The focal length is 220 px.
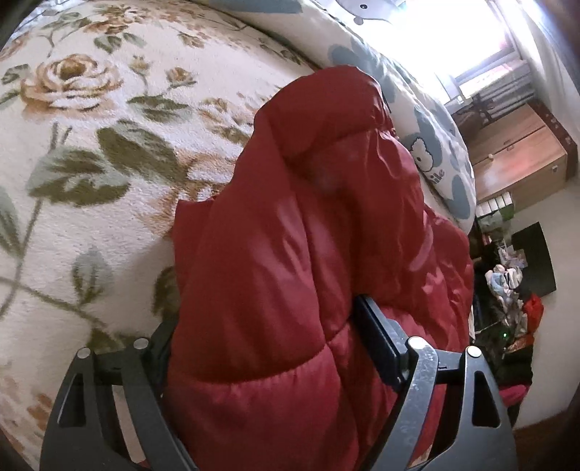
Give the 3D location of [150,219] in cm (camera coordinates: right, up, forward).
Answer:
(-8.8, 1.2, 13.6)

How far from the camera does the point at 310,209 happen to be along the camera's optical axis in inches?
3.80

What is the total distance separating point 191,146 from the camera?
0.172m

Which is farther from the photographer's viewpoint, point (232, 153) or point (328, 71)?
point (232, 153)

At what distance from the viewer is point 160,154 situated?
152mm

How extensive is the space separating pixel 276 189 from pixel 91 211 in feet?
0.413

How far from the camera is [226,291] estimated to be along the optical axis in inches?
2.74

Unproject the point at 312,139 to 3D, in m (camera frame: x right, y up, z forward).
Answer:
(0.016, 0.047, 0.100)

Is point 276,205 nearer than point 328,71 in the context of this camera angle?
Yes

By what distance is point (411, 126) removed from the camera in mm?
528

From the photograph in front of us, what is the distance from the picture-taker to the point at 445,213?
0.747 meters

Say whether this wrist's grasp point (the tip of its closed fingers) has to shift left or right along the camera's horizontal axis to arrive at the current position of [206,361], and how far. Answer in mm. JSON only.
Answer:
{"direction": "left", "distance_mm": 24}

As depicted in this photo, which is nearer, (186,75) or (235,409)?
(235,409)

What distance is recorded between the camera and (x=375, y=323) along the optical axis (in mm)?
87

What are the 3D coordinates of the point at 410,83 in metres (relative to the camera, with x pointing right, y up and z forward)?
(0.470, 0.548, 0.551)

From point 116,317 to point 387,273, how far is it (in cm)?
16.2

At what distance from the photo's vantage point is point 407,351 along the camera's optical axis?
6.8cm

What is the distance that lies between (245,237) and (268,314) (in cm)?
2.7

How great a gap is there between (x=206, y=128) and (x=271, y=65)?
24.7 centimetres

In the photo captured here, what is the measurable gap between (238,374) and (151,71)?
0.280m

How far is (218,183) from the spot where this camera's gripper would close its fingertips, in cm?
10.5

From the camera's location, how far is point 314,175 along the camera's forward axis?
0.105 meters

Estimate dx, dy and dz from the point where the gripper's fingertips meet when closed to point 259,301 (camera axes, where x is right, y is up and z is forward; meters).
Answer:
(-0.006, 0.014, -0.062)

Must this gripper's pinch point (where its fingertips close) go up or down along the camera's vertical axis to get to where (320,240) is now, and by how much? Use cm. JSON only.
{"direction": "up", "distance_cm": 3.3}

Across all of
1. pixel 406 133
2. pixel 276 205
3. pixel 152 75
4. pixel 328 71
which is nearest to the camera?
pixel 276 205

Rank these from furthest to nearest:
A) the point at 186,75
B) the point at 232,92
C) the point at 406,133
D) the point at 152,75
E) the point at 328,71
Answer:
1. the point at 406,133
2. the point at 232,92
3. the point at 186,75
4. the point at 152,75
5. the point at 328,71

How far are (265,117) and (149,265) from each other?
0.373ft
